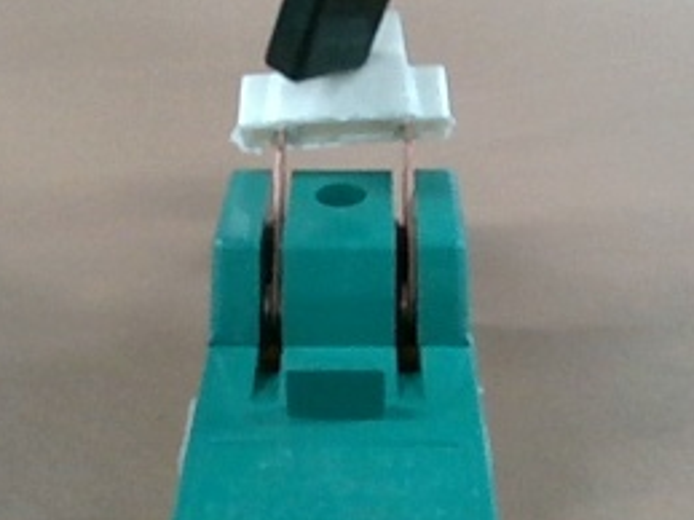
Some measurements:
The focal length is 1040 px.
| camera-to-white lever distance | 19.3 centimetres. |
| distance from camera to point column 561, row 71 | 36.0 centimetres. |
